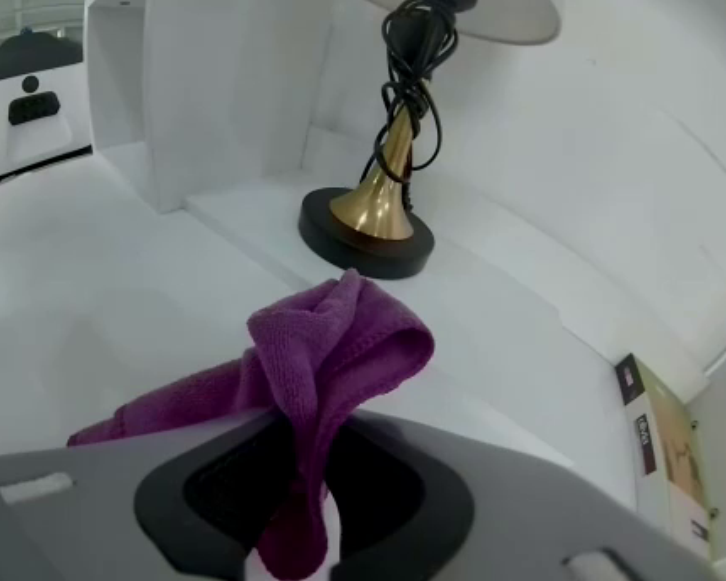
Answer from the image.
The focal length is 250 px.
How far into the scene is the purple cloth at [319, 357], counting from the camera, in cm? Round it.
10 centimetres.

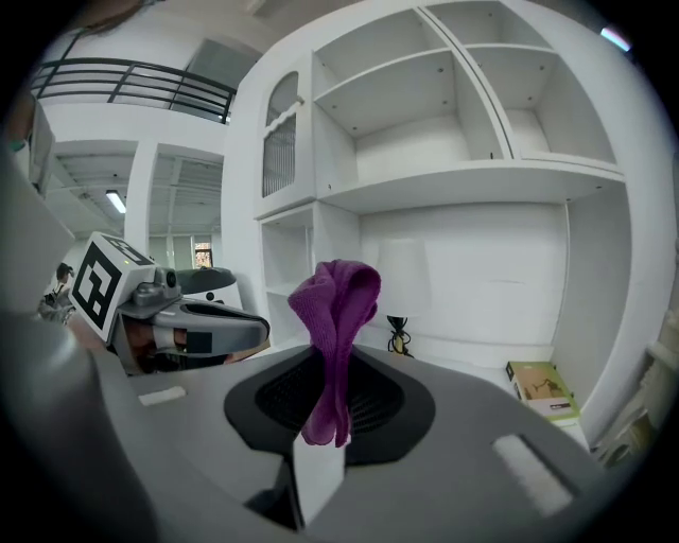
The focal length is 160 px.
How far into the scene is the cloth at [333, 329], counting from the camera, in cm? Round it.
9 centimetres.

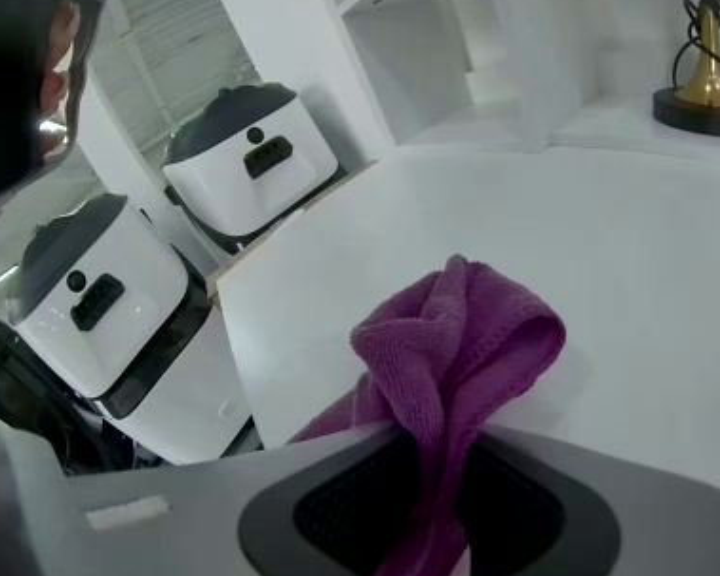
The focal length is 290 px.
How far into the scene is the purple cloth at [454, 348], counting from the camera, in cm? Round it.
9 centimetres.

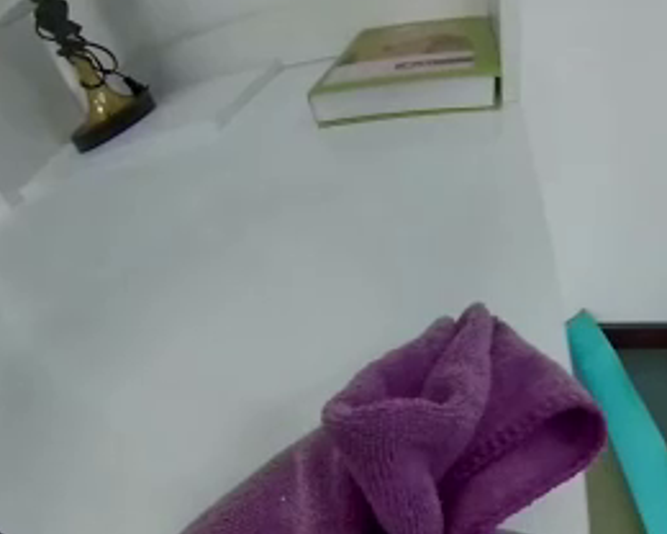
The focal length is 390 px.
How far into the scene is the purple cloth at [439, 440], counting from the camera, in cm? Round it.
8 centimetres.

